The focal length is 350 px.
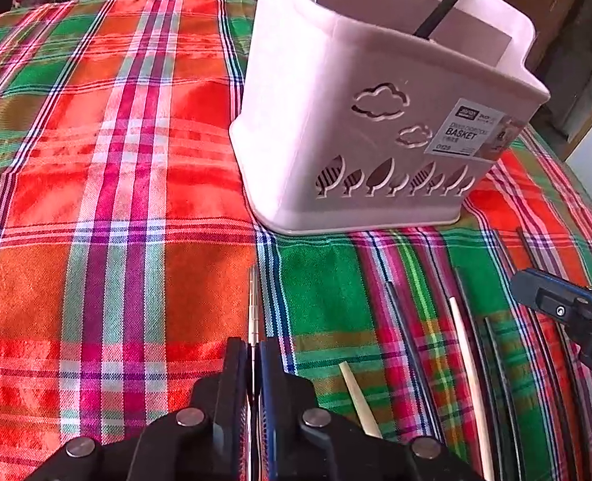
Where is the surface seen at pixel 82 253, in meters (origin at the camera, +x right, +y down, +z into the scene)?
(-0.093, 0.005, 0.135)

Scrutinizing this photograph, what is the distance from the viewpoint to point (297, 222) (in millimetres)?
177

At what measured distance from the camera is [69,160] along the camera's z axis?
0.534ft

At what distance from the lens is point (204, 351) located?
131mm

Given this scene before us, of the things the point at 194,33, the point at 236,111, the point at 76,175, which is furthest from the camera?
the point at 194,33

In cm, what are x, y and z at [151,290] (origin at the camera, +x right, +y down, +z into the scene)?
(-6.0, 2.1, 13.7)

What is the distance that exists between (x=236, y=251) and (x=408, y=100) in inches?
3.93

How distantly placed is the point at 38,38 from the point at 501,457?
0.497 metres

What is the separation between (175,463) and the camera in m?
0.060

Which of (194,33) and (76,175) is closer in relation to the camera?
(76,175)

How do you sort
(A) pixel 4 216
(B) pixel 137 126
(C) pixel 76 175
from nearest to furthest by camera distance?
(A) pixel 4 216 → (C) pixel 76 175 → (B) pixel 137 126

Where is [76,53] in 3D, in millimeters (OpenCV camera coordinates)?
(-186, -169, 235)

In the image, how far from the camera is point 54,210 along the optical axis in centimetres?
14.3

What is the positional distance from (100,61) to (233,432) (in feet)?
0.949

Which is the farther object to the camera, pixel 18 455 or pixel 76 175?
pixel 76 175

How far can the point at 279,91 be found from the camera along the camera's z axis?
0.457 ft

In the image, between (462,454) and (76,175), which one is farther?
(76,175)

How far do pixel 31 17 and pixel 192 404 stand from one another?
461 mm

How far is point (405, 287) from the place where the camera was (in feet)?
0.583

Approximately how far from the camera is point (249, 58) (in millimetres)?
179

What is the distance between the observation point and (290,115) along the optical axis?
136 mm

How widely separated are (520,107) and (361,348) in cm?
14.6

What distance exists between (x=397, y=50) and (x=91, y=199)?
150 millimetres
